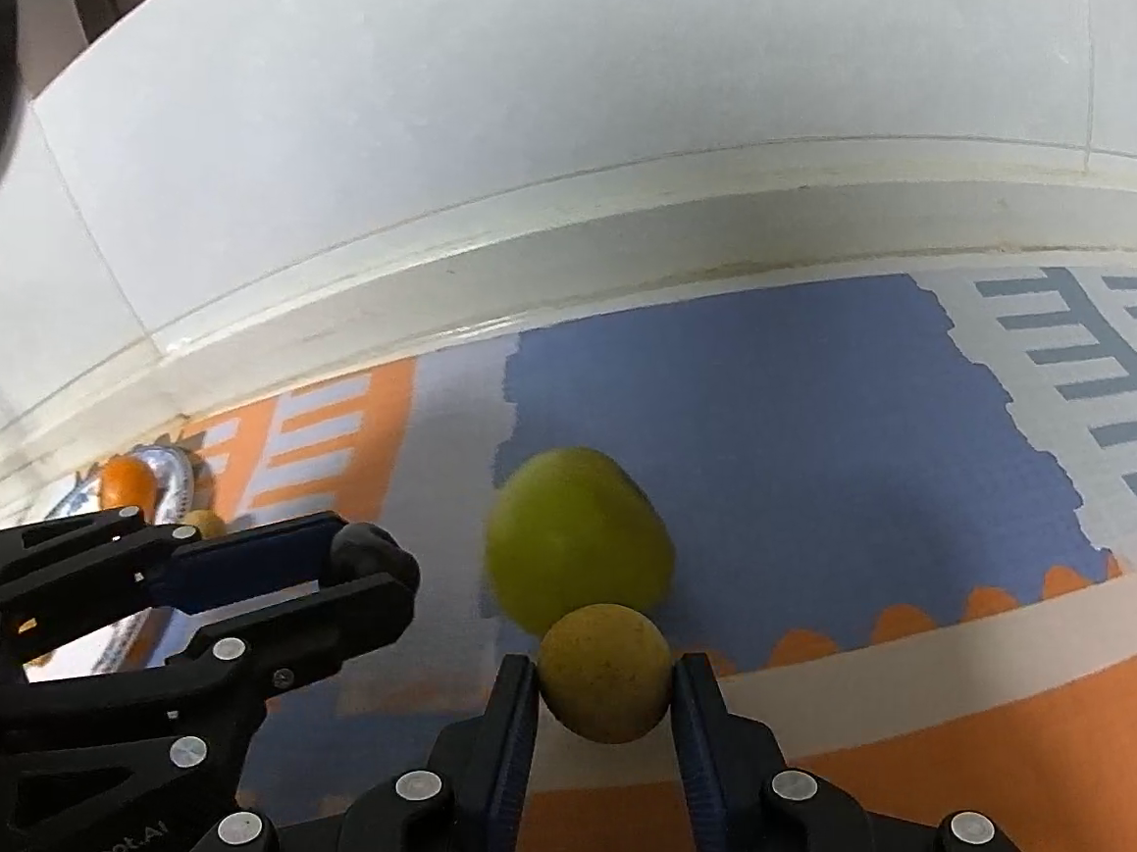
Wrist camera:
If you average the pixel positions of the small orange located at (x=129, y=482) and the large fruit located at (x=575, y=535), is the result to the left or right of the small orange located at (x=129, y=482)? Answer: right
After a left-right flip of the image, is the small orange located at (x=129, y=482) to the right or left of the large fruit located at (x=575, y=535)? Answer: right
